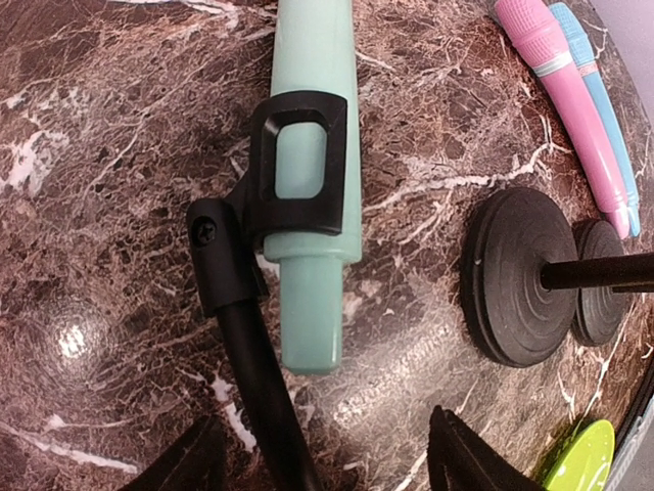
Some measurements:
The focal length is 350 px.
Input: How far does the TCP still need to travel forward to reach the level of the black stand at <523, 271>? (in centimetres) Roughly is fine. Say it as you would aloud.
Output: nine centimetres
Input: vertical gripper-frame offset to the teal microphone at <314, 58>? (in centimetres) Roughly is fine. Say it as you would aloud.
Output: ten centimetres up
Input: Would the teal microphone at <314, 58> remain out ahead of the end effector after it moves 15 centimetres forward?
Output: no
